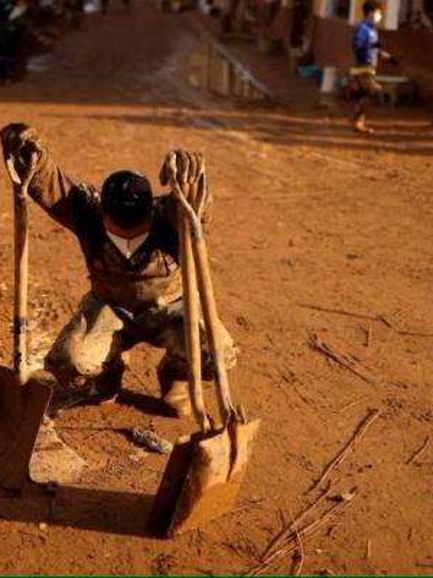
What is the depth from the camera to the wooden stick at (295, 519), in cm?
332.2
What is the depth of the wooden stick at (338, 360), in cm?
481.2
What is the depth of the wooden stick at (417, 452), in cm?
379.8
